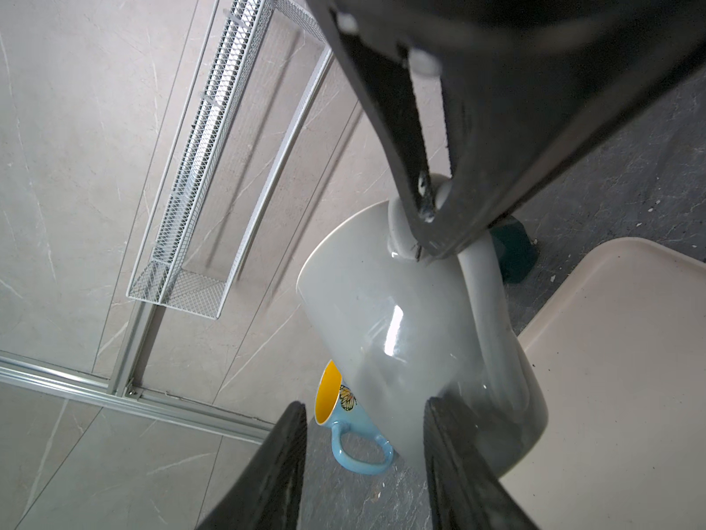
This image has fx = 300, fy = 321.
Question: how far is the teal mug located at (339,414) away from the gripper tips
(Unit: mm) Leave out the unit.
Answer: 319

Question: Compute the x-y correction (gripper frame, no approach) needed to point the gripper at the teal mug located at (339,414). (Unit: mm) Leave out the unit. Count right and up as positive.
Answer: -31, -255

